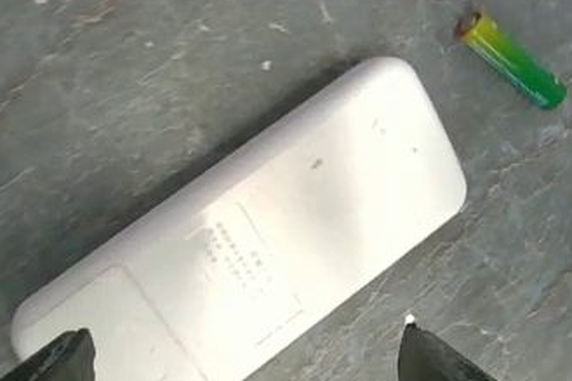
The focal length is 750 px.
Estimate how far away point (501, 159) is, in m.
0.250
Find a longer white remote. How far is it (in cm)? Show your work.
Pixel: (212, 280)
Opposite edges: (193, 181), (305, 330)
Size in pixels = sqrt((305 - 193)^2 + (330 - 181)^2) = 186 px
True size ≈ 5.4 cm
Depth = focal length * true size / size in pixels = 750 * 5.4 / 186 = 21.8 cm
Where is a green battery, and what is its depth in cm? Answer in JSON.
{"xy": [484, 37], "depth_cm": 22.7}
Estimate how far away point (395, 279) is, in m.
0.244
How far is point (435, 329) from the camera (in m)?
0.255
